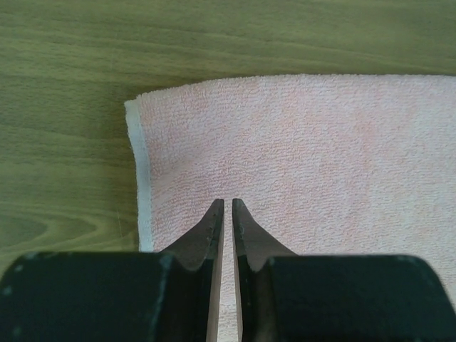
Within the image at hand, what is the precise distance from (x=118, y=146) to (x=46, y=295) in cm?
14.9

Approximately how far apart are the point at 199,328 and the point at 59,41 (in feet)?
0.553

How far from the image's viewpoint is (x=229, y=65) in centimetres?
17.9

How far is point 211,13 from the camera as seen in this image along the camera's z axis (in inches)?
6.81

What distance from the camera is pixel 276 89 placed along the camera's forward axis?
17.7 cm

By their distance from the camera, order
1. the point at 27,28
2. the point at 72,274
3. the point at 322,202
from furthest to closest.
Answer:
1. the point at 322,202
2. the point at 27,28
3. the point at 72,274

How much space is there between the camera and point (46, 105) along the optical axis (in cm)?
15.8

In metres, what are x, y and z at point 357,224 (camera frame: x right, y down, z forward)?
(0.097, 0.042, 0.204)

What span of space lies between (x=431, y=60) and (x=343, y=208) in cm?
13.7

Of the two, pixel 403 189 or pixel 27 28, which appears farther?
pixel 403 189

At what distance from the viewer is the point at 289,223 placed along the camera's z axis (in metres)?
0.192

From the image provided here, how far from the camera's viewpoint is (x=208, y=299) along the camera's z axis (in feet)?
0.187

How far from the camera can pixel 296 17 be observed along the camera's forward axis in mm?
186

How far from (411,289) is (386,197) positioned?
0.673 ft

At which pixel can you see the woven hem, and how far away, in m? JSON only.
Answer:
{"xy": [142, 206], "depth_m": 0.169}

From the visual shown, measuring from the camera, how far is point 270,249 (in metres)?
0.080

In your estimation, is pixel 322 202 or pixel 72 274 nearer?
pixel 72 274

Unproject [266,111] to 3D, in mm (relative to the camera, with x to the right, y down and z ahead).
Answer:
(25, -37, 177)
